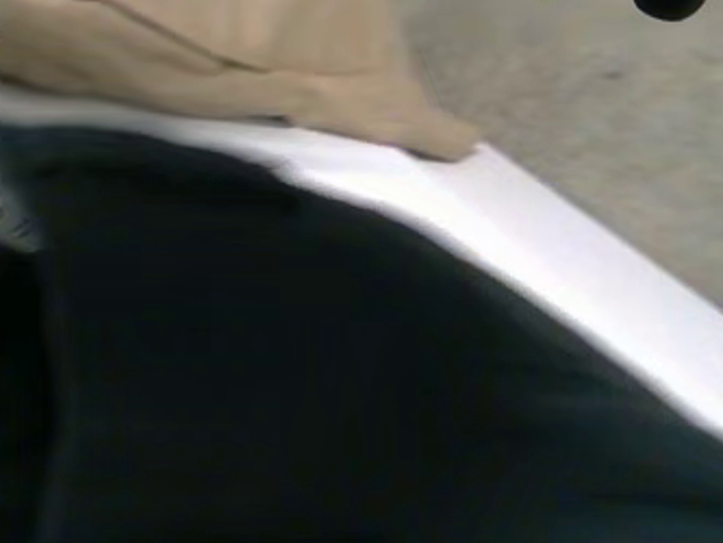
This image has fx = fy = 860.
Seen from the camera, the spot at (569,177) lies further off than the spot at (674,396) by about 27 centimetres.
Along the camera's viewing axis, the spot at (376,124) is 58 centimetres out.
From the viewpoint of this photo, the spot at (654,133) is 67 centimetres away.
